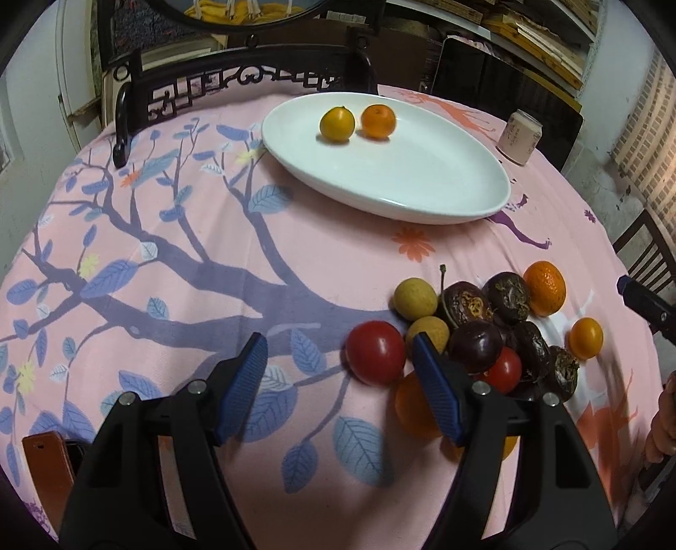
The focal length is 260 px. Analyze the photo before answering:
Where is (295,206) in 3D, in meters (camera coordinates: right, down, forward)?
(-0.032, -0.046, 0.188)

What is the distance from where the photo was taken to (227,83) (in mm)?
268

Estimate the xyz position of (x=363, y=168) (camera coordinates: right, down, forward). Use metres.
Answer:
(0.023, -0.092, 0.228)

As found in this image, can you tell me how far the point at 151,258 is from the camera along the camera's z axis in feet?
0.476

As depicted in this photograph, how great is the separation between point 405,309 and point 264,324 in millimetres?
77

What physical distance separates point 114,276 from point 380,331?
0.179 m

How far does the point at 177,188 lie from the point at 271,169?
86 millimetres

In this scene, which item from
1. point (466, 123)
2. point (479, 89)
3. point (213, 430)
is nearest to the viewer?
point (213, 430)

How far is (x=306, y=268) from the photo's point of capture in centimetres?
15.8

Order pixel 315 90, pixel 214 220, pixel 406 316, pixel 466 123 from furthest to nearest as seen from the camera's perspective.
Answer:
1. pixel 466 123
2. pixel 315 90
3. pixel 214 220
4. pixel 406 316

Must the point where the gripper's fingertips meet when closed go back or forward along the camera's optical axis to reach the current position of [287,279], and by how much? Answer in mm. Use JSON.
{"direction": "forward", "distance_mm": 21}

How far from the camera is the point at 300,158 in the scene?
21.9 centimetres

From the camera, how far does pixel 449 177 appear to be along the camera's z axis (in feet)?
0.809

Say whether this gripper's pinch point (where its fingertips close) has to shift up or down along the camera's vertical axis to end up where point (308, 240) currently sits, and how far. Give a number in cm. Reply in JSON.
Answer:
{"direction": "up", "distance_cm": 5.3}

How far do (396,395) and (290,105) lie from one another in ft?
0.947

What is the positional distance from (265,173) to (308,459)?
0.677 feet

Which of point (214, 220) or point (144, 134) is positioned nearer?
point (214, 220)

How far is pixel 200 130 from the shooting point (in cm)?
24.1

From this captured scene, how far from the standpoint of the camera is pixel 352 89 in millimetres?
351

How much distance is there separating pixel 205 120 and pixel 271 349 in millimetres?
290

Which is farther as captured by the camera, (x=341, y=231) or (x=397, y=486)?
(x=341, y=231)

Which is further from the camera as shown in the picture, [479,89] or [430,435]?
[479,89]

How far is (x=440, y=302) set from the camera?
14.4cm

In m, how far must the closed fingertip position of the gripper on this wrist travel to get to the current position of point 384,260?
0.065

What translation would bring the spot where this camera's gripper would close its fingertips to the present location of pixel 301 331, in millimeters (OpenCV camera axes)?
(-19, -1, 4)

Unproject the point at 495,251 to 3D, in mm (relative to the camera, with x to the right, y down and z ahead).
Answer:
(139, -15, 198)

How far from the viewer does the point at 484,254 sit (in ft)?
0.632
